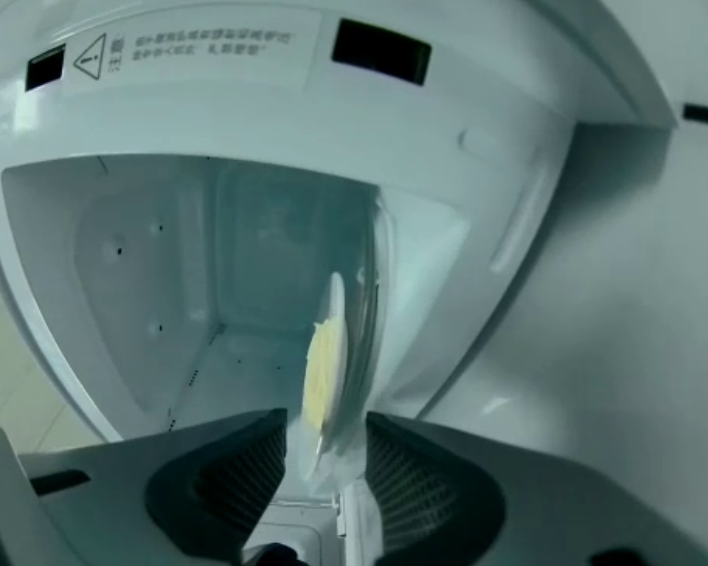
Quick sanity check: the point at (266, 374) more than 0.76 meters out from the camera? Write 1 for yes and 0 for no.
0
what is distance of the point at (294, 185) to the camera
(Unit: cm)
28.9 centimeters.
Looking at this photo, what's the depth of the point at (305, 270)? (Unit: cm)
35.6 centimeters.
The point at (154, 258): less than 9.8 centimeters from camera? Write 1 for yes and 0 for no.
0
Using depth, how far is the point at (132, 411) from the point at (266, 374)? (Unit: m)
0.207 meters.
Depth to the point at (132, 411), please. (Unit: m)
0.130 meters.
